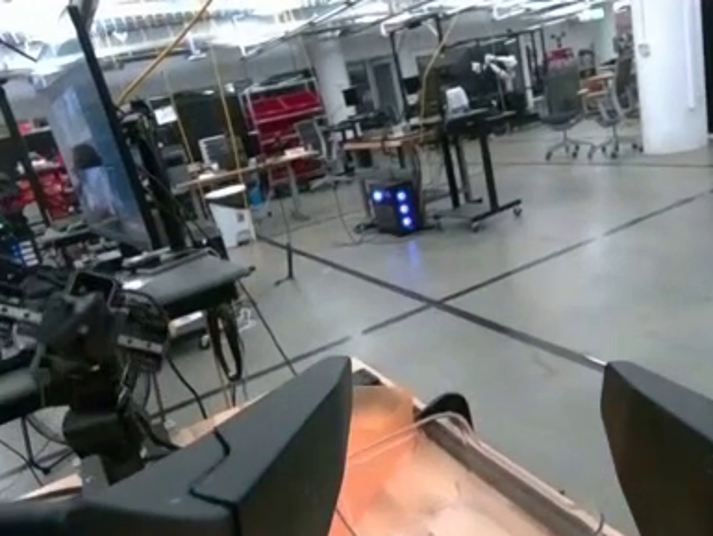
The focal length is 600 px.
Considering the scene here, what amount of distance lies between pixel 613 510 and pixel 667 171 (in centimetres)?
475.2

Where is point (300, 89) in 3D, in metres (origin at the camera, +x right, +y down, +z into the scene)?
(-0.500, -1.653, 5.728)

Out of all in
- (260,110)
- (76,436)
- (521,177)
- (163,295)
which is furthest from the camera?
(521,177)

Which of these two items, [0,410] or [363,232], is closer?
[0,410]

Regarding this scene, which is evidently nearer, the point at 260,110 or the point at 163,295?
the point at 163,295

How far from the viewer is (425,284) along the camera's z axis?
13.363 feet

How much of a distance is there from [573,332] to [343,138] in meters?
3.492

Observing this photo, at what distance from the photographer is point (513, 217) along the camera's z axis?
515.7cm

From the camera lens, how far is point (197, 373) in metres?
3.393

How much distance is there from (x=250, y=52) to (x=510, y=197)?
275.4 cm

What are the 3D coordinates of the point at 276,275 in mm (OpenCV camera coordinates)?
(-640, 64, 5071)

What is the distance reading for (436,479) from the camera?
0.737 meters

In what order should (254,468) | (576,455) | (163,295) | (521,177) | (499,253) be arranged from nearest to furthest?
(254,468) → (163,295) → (576,455) → (499,253) → (521,177)

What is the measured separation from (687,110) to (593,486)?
5262mm

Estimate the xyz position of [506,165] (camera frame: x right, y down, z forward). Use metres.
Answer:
(1.726, -1.167, 6.784)

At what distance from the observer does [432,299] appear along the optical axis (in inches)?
148.72

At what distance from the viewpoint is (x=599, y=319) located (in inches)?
117.57

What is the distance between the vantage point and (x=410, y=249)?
494.0 centimetres

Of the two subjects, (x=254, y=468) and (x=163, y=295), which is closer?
(x=254, y=468)

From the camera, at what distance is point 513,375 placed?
265.8 cm

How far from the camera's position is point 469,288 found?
150.33 inches

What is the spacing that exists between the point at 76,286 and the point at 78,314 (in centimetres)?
9.9

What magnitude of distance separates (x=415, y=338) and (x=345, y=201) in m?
3.255
